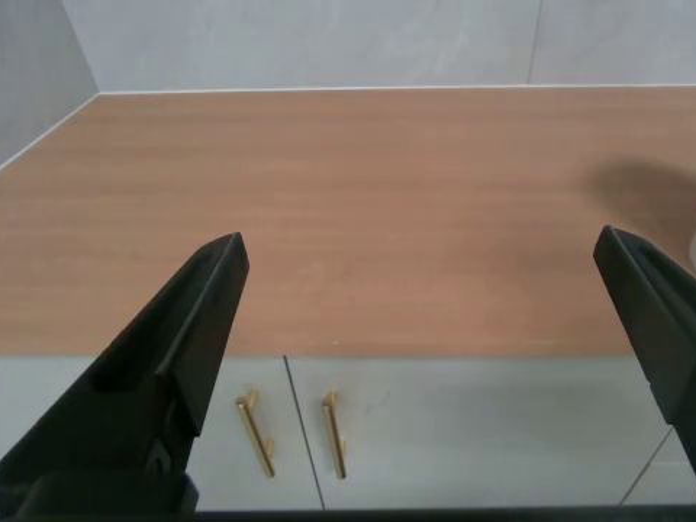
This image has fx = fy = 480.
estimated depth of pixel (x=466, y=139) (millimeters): 688
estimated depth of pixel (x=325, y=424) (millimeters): 495
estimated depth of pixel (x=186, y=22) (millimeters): 827
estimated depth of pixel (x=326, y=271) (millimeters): 463
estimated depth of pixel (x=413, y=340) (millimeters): 386
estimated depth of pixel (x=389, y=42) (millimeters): 818
